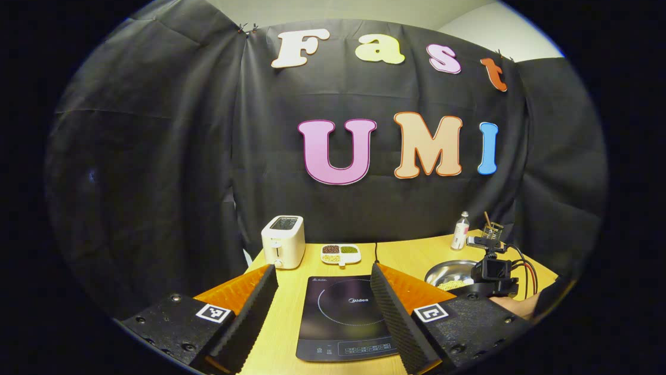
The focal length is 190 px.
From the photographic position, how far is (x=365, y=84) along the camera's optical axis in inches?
26.51

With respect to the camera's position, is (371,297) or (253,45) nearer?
(371,297)

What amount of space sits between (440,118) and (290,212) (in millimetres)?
810

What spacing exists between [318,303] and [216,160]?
0.688 metres

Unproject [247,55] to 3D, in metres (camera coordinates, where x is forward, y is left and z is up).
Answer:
(0.651, 0.409, 0.730)

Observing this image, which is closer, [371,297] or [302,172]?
[371,297]

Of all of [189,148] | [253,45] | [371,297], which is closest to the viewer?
[371,297]

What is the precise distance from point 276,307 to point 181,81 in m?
0.873

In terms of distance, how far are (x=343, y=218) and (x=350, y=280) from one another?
1.190ft

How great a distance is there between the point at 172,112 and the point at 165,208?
1.200 ft

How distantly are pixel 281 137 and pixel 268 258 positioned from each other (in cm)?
52.8

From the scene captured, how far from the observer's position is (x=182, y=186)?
51.6cm

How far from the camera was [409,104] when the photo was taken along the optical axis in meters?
0.682

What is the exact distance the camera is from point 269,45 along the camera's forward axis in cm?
64.2

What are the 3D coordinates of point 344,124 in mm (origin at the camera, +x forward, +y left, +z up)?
(717, -46, 282)

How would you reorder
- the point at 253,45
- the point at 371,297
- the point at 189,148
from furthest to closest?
the point at 253,45 > the point at 189,148 > the point at 371,297

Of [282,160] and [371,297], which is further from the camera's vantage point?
[282,160]

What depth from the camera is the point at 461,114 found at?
67.3 cm

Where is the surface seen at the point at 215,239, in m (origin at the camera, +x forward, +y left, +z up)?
(0.670, 0.491, -0.257)

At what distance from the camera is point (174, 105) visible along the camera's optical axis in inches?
16.37

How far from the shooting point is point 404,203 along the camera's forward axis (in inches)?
30.93

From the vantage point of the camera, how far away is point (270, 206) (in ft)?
2.657

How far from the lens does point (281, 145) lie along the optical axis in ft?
2.444
